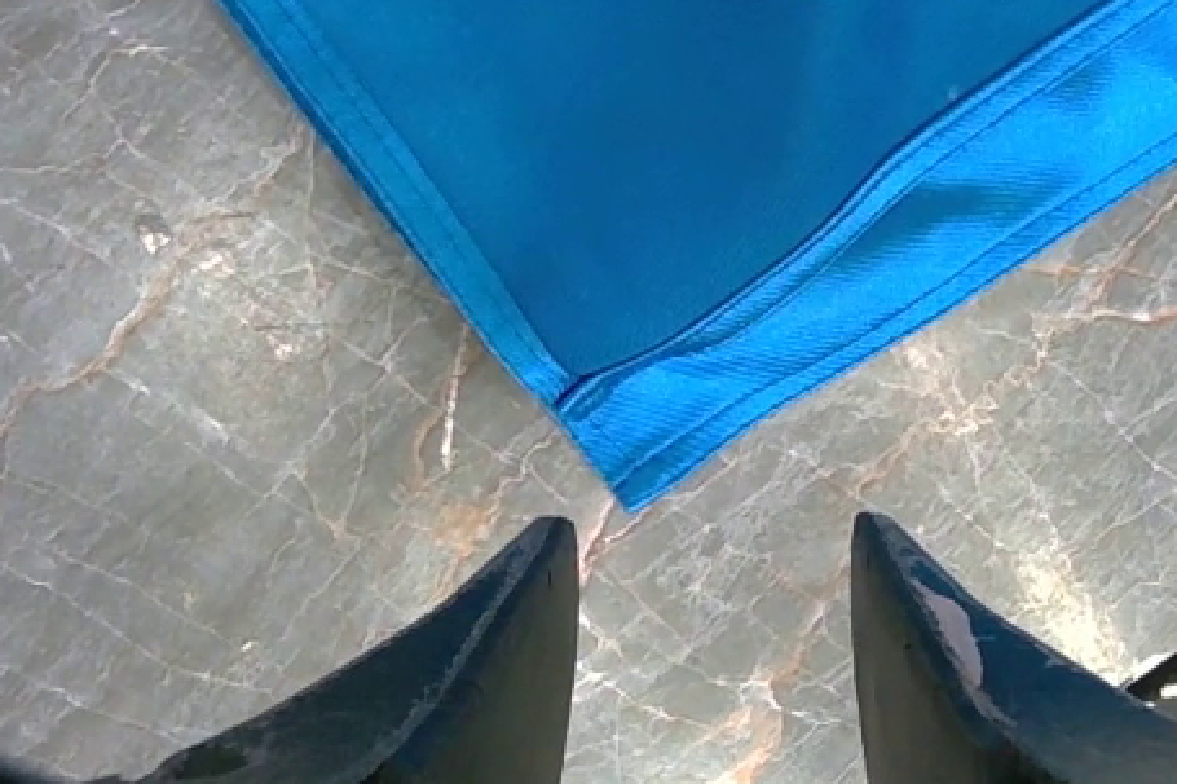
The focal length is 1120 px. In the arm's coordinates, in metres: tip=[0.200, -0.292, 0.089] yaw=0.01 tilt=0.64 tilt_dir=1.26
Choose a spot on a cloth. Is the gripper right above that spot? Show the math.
Cloth: at (733, 47)
Where the gripper would land: (625, 393)
Gap right in the picture ~ 0.022 m
Gap up in the picture ~ 0.066 m
Picture right, in the arm's axes = (cos(yaw), sin(yaw)) = (cos(0.01), sin(0.01)) = (1.000, 0.010)
Picture up, in the arm's axes = (-sin(yaw), cos(yaw)) = (-0.010, 1.000)
Move = gap right * picture right + gap up * picture up = 0.022 * (1.000, 0.010) + 0.066 * (-0.010, 1.000) = (0.021, 0.066) m
New position = tip + move = (0.200, -0.292) + (0.021, 0.066) = (0.221, -0.226) m
Length of the move = sqrt(0.021**2 + 0.066**2) = 0.069 m
Lined up (within 0.02 m)? 0.069 >= 0.02, so no
